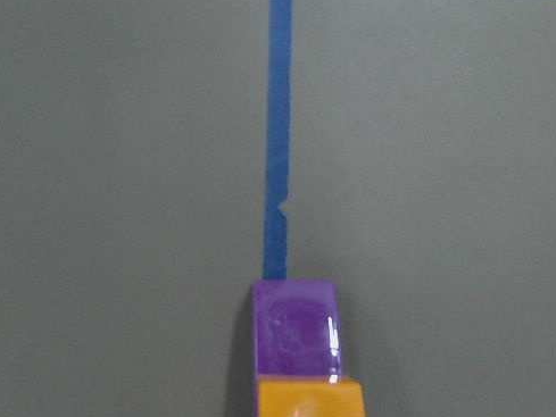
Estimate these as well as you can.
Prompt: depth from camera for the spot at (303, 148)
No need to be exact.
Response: roughly 0.22 m

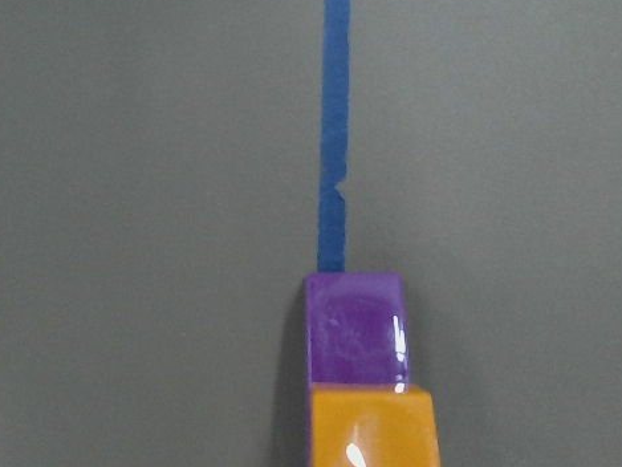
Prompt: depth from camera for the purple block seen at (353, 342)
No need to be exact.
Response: roughly 0.18 m

